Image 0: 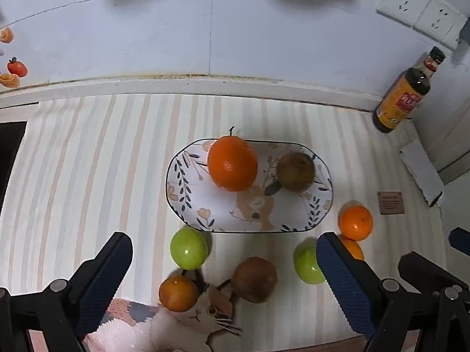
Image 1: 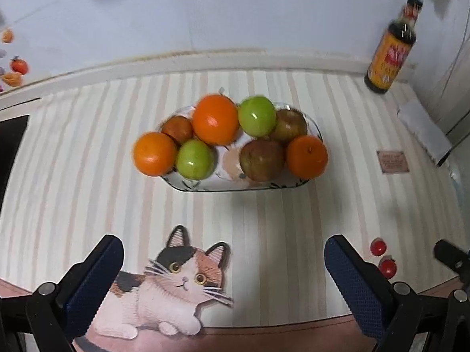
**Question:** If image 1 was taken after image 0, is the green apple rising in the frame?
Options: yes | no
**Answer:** yes

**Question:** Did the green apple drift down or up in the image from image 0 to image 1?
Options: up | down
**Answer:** up

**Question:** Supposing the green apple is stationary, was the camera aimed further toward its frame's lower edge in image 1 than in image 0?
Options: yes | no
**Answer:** yes

